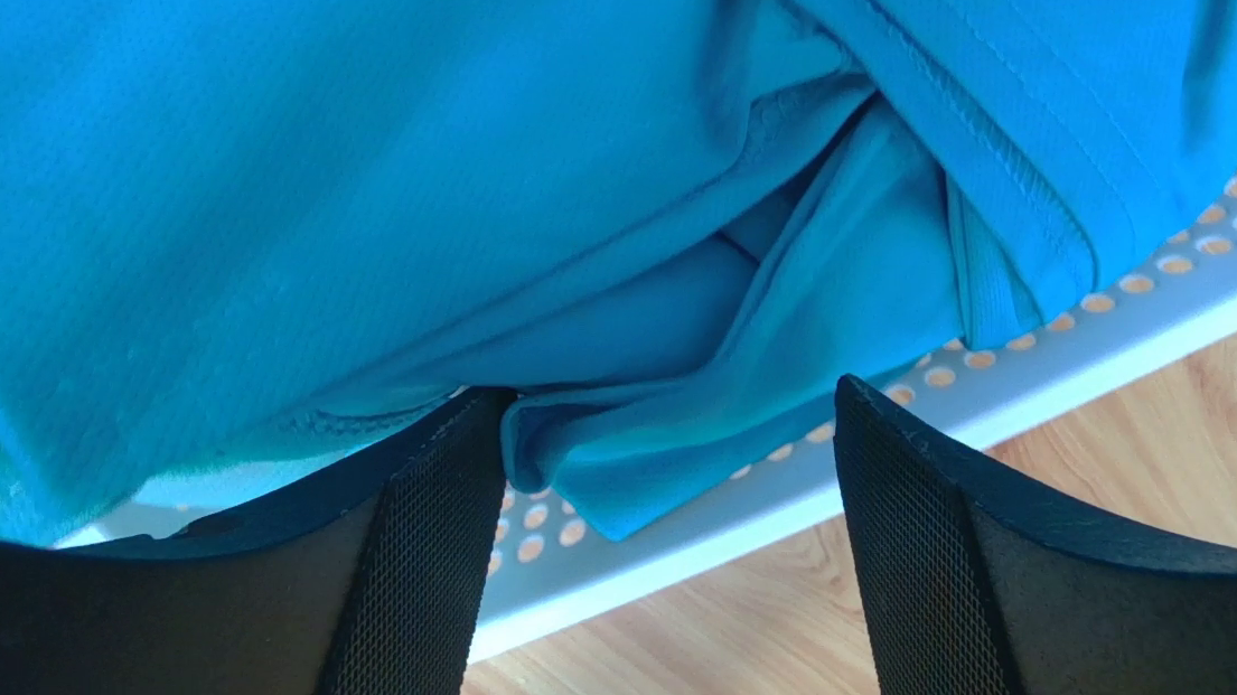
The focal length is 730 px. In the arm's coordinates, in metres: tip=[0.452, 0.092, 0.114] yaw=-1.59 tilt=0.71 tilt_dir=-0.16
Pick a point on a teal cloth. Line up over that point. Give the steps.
Teal cloth: at (883, 139)
Where the gripper would land: (669, 380)
Offset right in the image ≈ 0.045 m
Offset up in the image ≈ 0.052 m
Image right, in the arm's axes = (cos(yaw), sin(yaw)) = (cos(-1.59), sin(-1.59)) = (-0.019, -1.000)
Image up, in the arm's axes = (-sin(yaw), cos(yaw)) = (1.000, -0.019)
Move = offset right × image right + offset up × image up = 0.045 × (-0.019, -1.000) + 0.052 × (1.000, -0.019) = (0.051, -0.046) m
Target = tip + move = (0.452, 0.092) + (0.051, -0.046) = (0.503, 0.046) m
Distance to move = √(0.051² + (-0.046)²) = 0.069 m
Already lined up (within 0.02 m)? 0.069 ≥ 0.02, so no
